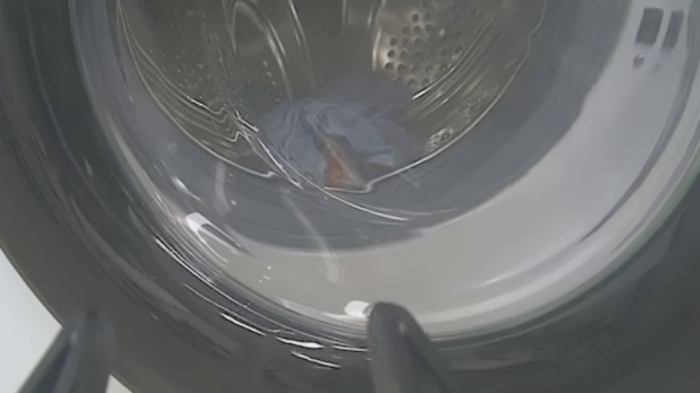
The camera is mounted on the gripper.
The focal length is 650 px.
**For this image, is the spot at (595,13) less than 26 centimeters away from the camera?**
no

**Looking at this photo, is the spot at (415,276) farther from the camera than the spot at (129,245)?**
yes

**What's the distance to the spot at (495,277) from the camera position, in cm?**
about 44.9 centimeters

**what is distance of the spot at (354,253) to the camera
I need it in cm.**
about 44.6 centimeters

